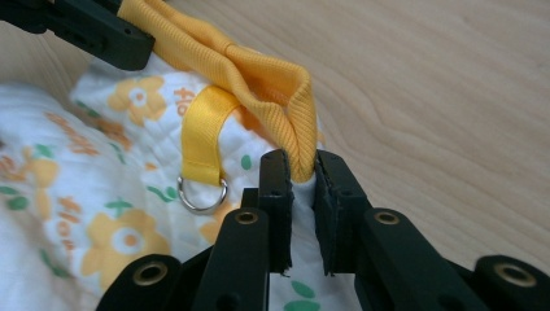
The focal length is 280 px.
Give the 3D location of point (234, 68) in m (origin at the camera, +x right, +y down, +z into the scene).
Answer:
(-0.014, -0.030, 0.098)

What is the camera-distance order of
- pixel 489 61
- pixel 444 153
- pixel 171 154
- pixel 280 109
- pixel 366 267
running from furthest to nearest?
pixel 489 61, pixel 444 153, pixel 171 154, pixel 280 109, pixel 366 267

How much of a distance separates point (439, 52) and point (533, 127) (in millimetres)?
70

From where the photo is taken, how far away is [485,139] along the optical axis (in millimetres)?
149

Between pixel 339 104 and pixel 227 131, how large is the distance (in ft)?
0.332

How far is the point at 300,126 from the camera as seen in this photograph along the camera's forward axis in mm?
90

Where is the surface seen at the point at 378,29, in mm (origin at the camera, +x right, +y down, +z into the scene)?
(75, -92, 204)

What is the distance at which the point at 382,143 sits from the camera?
157mm

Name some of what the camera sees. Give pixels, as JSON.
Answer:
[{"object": "metal ring", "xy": [201, 185]}]

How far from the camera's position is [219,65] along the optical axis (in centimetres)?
9.9

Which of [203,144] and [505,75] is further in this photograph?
[505,75]

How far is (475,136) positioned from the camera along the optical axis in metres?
0.151

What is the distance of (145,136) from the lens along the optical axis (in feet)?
0.394

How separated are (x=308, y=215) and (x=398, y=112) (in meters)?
0.107

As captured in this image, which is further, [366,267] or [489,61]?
[489,61]

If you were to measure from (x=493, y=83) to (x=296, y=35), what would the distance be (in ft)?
0.433

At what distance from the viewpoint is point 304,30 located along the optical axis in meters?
0.215

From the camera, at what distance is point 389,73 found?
0.182 m
